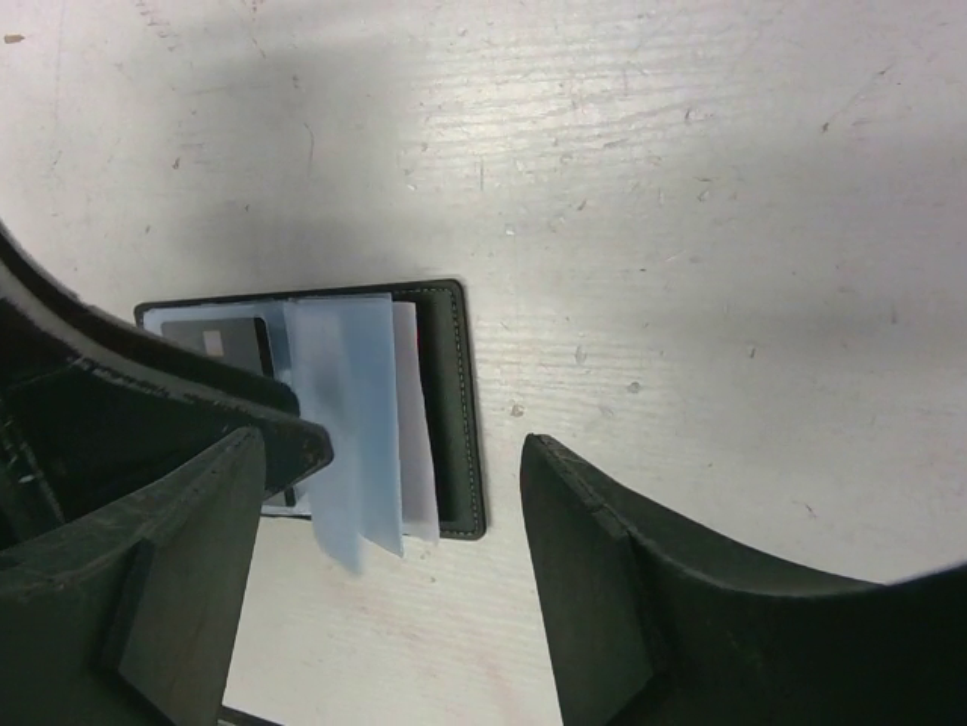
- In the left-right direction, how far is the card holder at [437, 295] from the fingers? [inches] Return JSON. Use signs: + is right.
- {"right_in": 0.6}
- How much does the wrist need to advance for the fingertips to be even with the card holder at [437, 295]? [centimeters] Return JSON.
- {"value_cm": 9.3}
